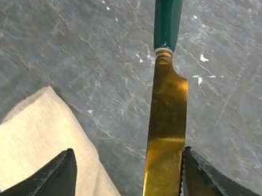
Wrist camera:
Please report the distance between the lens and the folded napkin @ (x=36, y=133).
27.6 centimeters

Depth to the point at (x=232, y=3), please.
40.0 centimeters

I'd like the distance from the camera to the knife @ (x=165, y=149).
13.4 centimeters

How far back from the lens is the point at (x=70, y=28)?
32.4 centimeters

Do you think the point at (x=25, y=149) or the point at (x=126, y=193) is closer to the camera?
the point at (x=25, y=149)

